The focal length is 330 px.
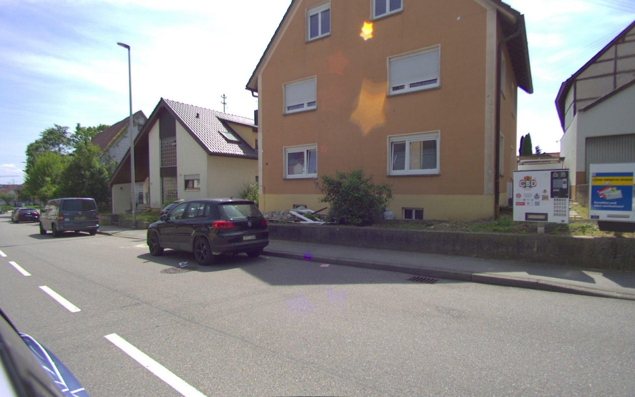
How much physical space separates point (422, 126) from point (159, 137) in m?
19.7

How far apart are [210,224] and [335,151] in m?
6.88

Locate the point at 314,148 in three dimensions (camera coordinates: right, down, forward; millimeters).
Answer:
(66, -2008, 14020)

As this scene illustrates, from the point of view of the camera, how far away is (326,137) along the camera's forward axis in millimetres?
13537

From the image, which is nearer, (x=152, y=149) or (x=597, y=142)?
(x=597, y=142)

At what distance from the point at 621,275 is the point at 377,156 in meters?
7.71

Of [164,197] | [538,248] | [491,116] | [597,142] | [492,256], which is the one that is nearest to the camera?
[538,248]

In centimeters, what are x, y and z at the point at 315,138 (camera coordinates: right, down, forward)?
(12, -239, 1387)

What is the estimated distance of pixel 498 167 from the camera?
10211 millimetres

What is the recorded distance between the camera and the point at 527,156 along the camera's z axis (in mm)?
18128

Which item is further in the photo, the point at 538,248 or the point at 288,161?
the point at 288,161

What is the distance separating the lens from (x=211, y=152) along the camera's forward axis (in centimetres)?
1993

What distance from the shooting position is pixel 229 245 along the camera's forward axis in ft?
25.5

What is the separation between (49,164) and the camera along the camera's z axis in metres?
41.4

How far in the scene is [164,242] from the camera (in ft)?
30.5

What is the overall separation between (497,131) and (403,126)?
9.65 feet

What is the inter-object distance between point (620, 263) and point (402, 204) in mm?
6357

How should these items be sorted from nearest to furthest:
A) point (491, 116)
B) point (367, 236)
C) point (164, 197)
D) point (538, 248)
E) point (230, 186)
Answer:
point (538, 248), point (367, 236), point (491, 116), point (230, 186), point (164, 197)

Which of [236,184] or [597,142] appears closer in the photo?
[597,142]

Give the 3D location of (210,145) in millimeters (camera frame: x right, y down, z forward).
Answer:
(-6394, -3187, 20632)

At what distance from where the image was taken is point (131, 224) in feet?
63.3

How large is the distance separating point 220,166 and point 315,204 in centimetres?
989

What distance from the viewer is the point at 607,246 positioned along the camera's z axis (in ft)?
19.7
